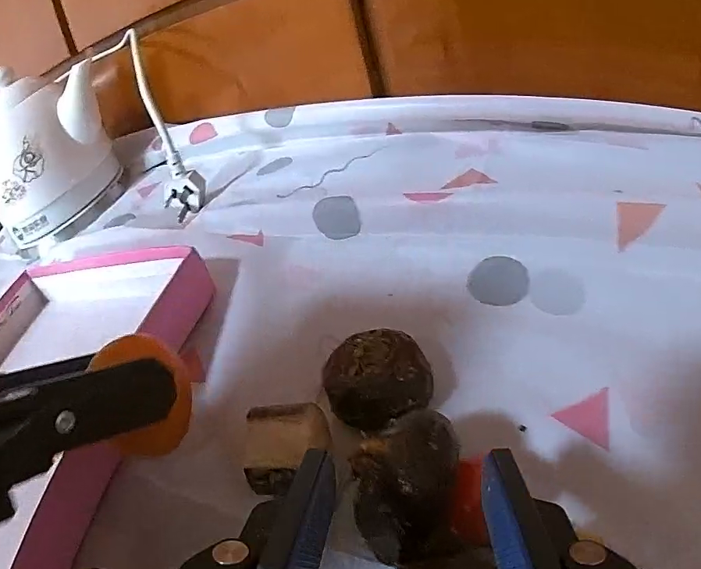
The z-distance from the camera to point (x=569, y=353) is eighteen centimetres.
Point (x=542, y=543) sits seven centimetres from the camera.
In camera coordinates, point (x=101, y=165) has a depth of forty-four centimetres.
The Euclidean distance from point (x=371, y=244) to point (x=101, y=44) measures forty-five centimetres.
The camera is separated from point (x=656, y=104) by thirty centimetres.
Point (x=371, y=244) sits twenty-six centimetres from the camera.
